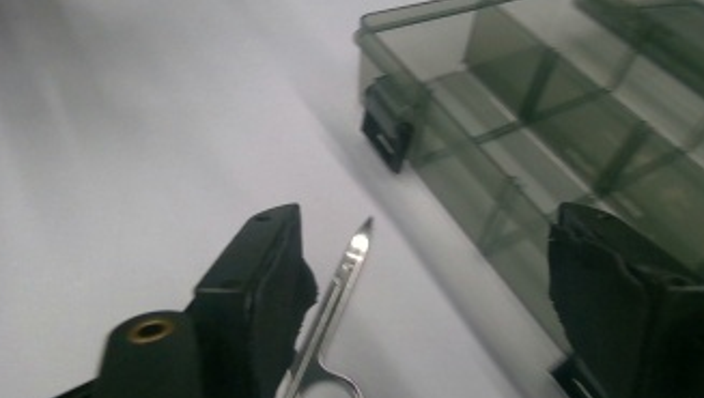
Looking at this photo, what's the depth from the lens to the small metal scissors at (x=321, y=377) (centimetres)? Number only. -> 14.1
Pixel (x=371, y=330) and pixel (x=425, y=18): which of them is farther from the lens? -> pixel (x=425, y=18)
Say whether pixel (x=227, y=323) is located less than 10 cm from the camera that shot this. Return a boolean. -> true
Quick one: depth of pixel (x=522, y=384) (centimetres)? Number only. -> 14.2
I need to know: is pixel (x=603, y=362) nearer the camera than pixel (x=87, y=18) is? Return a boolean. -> true
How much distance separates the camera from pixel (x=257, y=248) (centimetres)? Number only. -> 7.9
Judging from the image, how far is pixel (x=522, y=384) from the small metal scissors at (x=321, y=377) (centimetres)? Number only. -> 6.2
